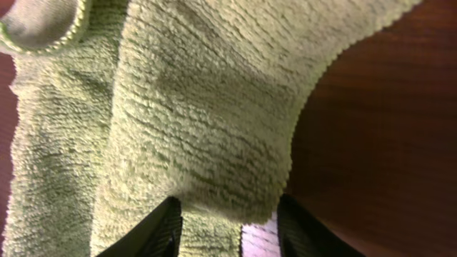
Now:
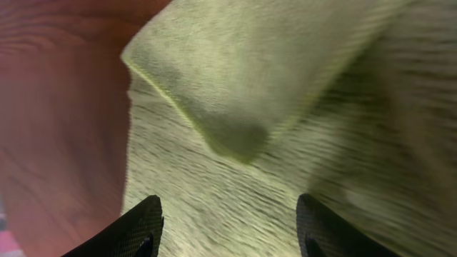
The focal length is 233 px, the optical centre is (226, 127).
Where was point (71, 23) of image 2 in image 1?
out of view
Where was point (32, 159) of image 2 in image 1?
out of view
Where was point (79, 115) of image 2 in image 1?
out of view
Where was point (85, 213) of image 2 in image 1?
out of view
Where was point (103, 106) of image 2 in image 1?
out of view
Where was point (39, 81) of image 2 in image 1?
out of view
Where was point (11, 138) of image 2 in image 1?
out of view
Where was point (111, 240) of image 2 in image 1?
on the gripper
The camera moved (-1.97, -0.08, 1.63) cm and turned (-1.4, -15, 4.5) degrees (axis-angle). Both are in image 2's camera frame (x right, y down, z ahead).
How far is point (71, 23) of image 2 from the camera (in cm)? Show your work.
In image 1: out of view, so can't triangulate
Estimated depth ≈ 21.3 cm
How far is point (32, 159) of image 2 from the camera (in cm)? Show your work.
In image 1: out of view, so can't triangulate
Estimated depth ≈ 37.0 cm
